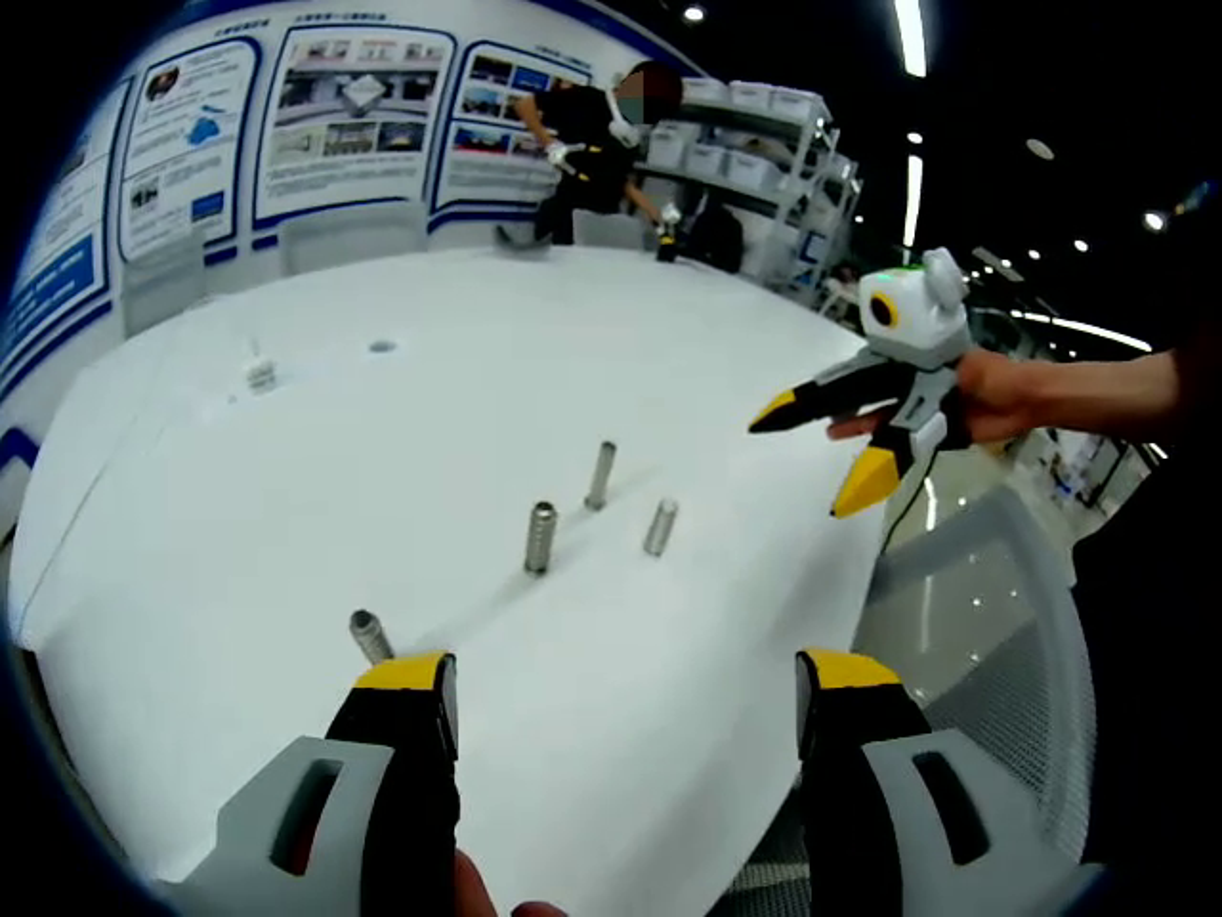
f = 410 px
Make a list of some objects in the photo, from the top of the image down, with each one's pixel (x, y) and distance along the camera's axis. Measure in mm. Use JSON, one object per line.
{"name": "white storage box", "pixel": [667, 148], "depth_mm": 2115}
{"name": "white storage box", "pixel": [705, 159], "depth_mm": 2054}
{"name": "white storage box", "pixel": [747, 170], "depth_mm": 1934}
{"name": "gray mesh chair", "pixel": [625, 232], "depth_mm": 1504}
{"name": "gray mesh chair", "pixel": [337, 237], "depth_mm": 712}

